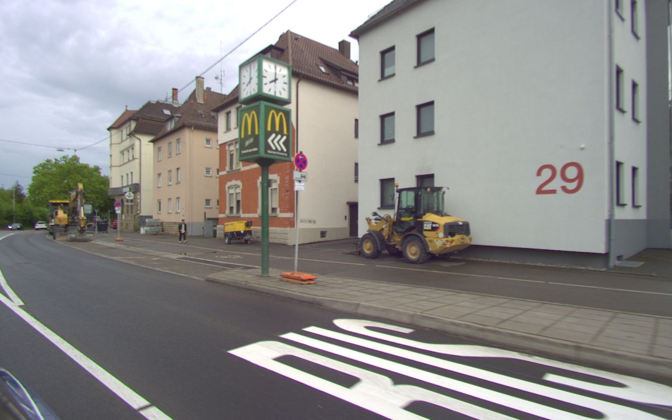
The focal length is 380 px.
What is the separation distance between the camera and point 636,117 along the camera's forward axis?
41.6 feet

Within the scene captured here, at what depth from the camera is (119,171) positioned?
178 feet

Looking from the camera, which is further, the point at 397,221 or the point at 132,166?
the point at 132,166

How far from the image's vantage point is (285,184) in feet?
72.2

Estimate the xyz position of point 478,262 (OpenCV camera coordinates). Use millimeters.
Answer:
(4712, 1701, 12530)

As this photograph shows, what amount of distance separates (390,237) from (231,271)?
6359mm

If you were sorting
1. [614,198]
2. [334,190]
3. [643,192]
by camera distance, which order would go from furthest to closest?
[334,190], [643,192], [614,198]

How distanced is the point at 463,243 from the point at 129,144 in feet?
164

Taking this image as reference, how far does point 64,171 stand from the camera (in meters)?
67.6

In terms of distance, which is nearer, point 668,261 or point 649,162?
point 668,261

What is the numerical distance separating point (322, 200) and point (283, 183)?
265 cm

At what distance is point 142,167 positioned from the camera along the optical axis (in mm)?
48168

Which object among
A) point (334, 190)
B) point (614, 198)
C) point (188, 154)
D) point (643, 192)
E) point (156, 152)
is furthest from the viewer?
point (156, 152)

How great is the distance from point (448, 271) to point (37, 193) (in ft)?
255

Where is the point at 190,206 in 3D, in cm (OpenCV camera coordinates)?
(-1344, -29, 3439)

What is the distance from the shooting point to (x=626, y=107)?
1198 cm

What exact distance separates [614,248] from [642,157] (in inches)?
188

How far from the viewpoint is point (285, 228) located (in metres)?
21.8

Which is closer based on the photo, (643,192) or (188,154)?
(643,192)

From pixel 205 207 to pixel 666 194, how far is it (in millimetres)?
32626

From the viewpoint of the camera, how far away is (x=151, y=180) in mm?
48827

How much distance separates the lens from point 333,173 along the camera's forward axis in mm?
23895

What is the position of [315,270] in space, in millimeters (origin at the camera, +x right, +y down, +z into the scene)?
(-629, 1780, 11287)
